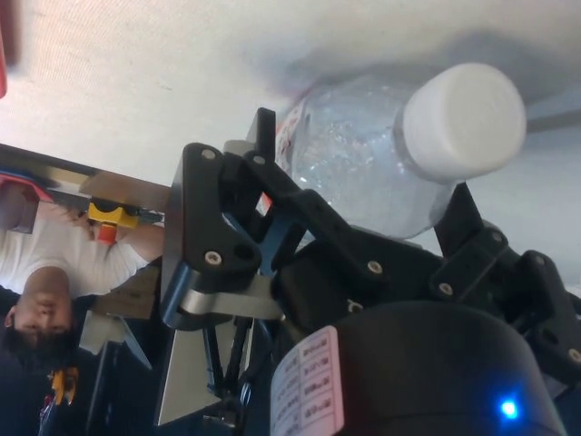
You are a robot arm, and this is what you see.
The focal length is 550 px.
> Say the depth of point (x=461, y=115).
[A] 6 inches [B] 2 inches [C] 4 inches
A
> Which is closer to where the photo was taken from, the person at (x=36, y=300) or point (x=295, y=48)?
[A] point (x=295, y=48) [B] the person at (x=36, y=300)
A
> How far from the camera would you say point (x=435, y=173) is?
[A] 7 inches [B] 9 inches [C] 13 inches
A
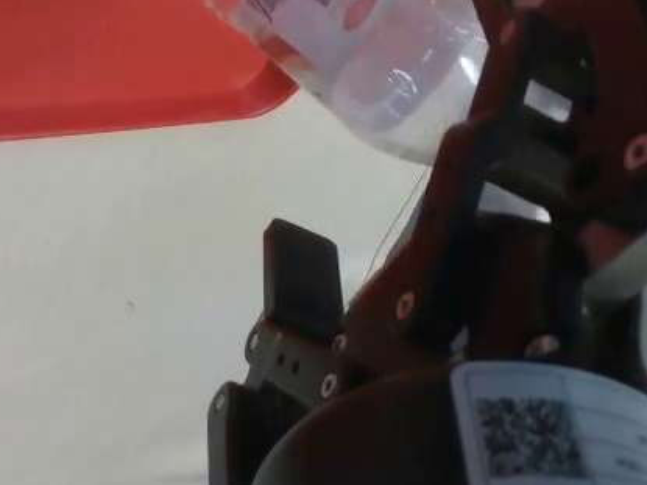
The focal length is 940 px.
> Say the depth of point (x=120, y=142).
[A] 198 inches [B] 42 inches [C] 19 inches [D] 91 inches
C
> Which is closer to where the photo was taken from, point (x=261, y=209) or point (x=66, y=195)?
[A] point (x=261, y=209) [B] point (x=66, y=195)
B
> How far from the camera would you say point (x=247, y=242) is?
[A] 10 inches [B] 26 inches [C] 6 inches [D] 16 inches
B
